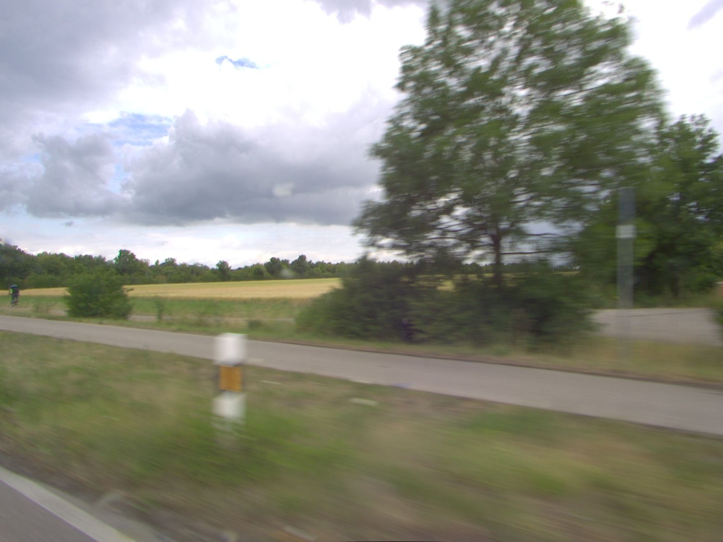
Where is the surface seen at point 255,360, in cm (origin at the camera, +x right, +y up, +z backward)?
(-197, -160, -841)

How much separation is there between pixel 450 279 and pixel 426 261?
2.35 metres

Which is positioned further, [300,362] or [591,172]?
[591,172]

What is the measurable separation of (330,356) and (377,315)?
2833mm

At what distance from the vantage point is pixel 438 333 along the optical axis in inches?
395

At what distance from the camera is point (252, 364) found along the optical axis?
791 centimetres

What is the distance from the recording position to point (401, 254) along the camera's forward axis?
10692 mm

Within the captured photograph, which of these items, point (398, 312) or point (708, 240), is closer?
point (398, 312)

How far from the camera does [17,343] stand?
1050 cm

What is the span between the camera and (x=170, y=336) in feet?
40.8

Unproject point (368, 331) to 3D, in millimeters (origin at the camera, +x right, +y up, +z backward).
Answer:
(199, -1501, -11428)

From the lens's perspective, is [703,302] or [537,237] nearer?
[537,237]

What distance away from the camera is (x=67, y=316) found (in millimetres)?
18423

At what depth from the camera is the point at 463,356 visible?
8.27 metres

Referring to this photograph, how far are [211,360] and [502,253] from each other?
7.37m

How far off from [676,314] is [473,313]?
524 inches

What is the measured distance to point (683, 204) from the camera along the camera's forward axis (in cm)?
1977

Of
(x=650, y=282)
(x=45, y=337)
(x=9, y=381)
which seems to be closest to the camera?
(x=9, y=381)

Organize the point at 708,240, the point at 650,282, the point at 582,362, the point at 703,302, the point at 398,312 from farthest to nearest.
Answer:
1. the point at 650,282
2. the point at 703,302
3. the point at 708,240
4. the point at 398,312
5. the point at 582,362

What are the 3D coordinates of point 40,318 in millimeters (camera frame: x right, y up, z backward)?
(-12792, -1833, -18646)

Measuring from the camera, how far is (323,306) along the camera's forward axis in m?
13.3

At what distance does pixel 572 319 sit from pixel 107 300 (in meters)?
18.0

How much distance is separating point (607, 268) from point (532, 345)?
2.26 metres
